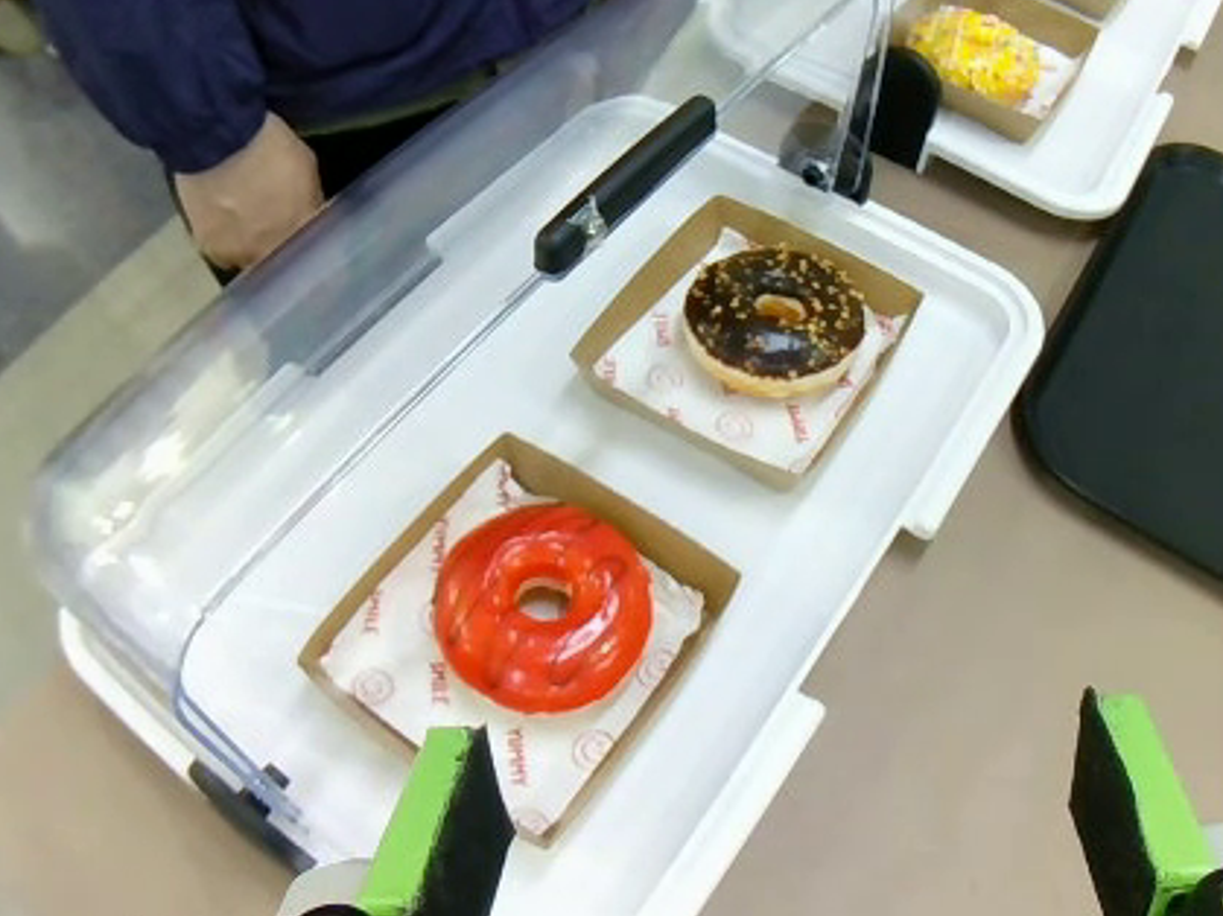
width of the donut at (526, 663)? 3.5 in
